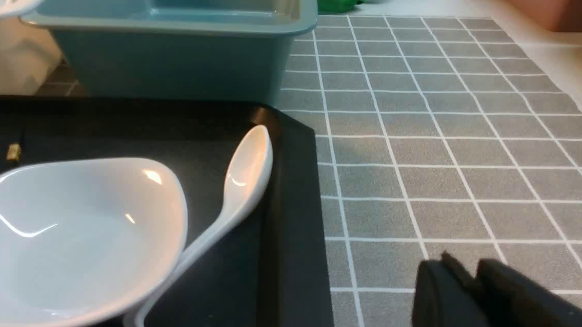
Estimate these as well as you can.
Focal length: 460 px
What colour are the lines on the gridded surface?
The grid lines are white.
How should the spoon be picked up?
Gently, by its handle
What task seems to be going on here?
Tidying or sorting tableware
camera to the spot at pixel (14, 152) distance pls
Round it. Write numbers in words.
thirty-six centimetres
